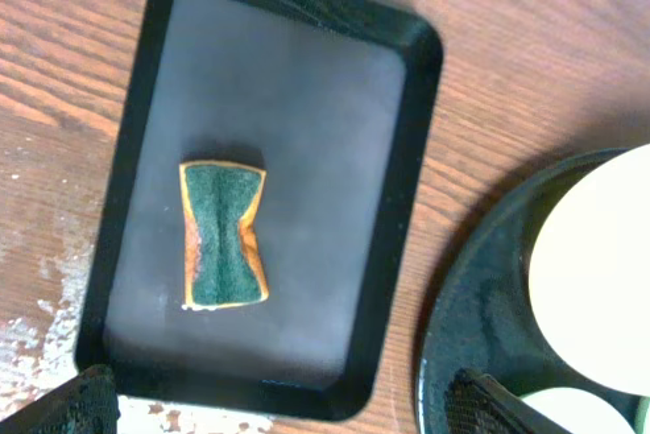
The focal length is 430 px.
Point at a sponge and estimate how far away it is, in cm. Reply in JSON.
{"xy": [222, 185], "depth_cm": 26.6}
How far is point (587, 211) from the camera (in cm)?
32.9
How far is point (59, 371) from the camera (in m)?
0.28
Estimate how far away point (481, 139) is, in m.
0.33
